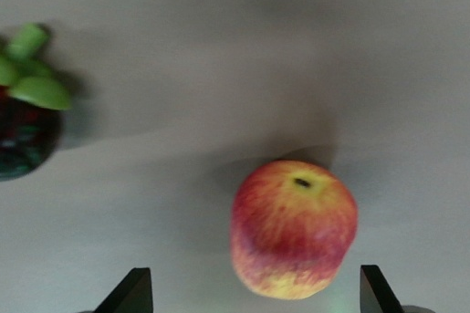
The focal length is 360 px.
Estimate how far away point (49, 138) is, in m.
0.159
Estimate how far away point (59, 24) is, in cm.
16.3
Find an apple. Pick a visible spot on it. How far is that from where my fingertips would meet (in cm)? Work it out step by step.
Where the fingertips would meet: pixel (258, 274), depth ≈ 16.4 cm
Apple: pixel (294, 214), depth ≈ 16.7 cm
Forward = object depth - fingertip depth = 16.7 - 16.4 = 0.3 cm
Right of the fingertips ≈ 1.7 cm
Down from the fingertips ≈ -2.7 cm
Total distance = sqrt(forward^2 + right^2 + down^2) = sqrt(0.3^2 + 1.7^2 + (-2.7)^2) = 3.2 cm
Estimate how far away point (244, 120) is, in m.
0.194
